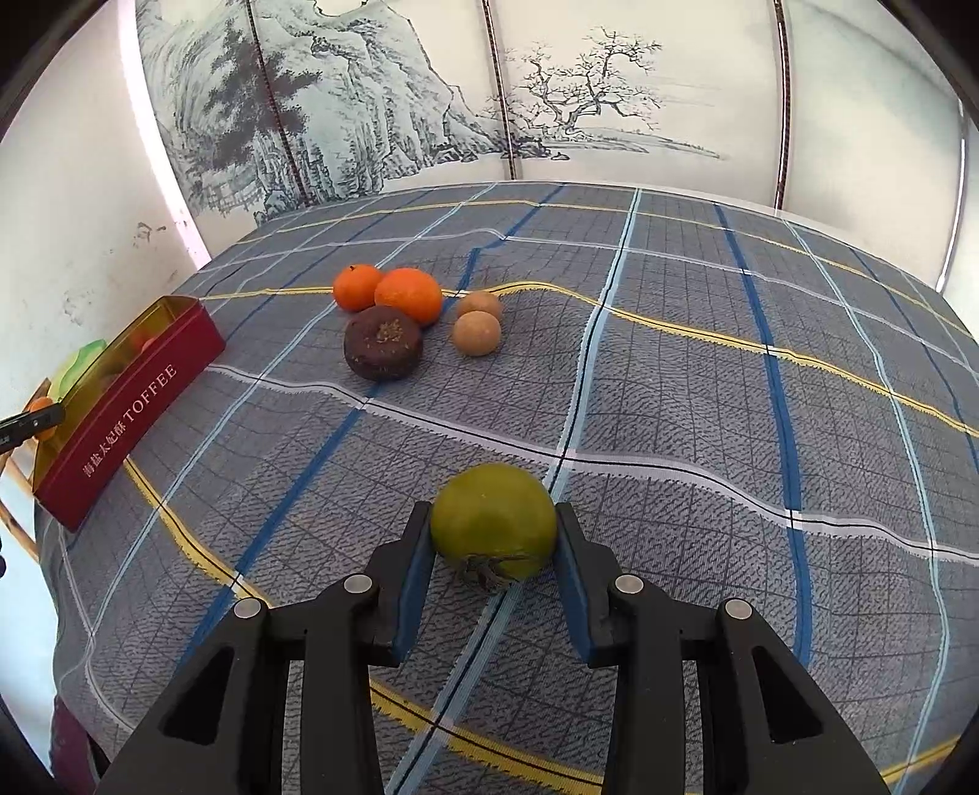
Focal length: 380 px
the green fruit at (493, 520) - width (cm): 3.7
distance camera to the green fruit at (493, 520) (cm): 10.0
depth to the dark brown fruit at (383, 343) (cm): 18.5
